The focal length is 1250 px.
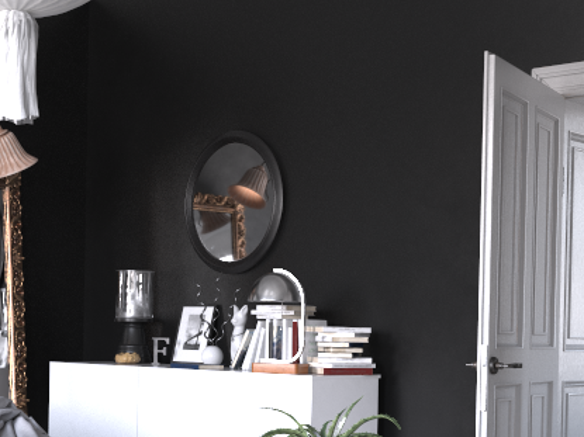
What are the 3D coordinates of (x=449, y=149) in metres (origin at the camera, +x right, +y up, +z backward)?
(0.88, 0.38, -6.97)

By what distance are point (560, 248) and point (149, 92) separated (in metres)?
3.57

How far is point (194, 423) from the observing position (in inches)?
287

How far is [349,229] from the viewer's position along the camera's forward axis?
7445 mm

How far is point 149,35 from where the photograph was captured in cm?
890

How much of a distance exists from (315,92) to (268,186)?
0.67 metres

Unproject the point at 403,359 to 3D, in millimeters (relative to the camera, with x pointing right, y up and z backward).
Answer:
(634, -802, -7074)

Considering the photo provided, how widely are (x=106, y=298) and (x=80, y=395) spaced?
3.64 ft

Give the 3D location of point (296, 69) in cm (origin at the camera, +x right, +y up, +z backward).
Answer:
(3, 91, -787)

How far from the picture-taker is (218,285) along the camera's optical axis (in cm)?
822

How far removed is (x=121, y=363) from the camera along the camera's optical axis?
8.18 meters

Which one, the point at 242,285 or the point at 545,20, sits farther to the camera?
the point at 242,285

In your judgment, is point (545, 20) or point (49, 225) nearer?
point (545, 20)

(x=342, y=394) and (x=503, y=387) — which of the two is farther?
(x=342, y=394)

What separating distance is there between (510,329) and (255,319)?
8.30 feet

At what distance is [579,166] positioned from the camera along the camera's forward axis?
263 inches

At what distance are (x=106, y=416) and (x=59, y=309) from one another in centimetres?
141

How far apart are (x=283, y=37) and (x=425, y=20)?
3.73ft

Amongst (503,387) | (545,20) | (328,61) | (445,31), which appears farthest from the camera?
(328,61)

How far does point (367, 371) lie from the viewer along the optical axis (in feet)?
22.8

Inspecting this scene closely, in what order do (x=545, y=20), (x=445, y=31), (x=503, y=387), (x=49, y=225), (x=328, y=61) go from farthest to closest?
(x=49, y=225), (x=328, y=61), (x=445, y=31), (x=545, y=20), (x=503, y=387)

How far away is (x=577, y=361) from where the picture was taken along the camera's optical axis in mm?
6540

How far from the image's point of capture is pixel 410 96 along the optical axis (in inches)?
284
